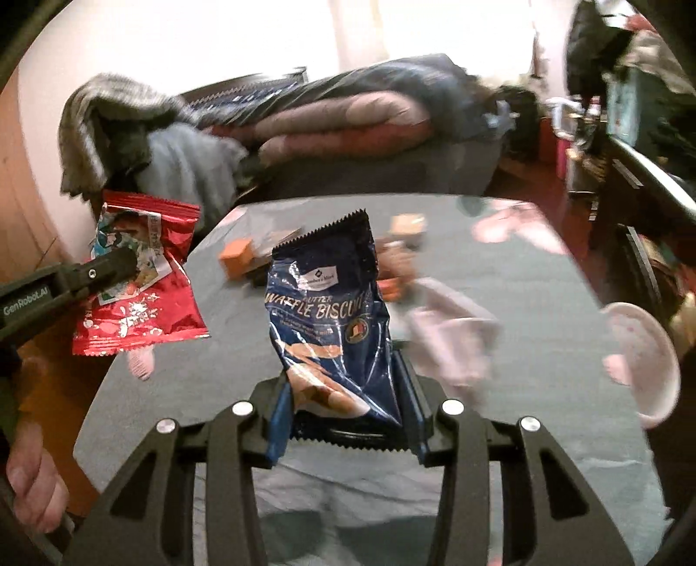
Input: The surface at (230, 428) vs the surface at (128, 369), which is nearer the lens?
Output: The surface at (230, 428).
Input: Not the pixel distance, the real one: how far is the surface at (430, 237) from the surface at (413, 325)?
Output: 16.6 cm.
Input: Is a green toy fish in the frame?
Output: No.
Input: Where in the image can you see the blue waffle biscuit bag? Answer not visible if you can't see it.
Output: (331, 314)
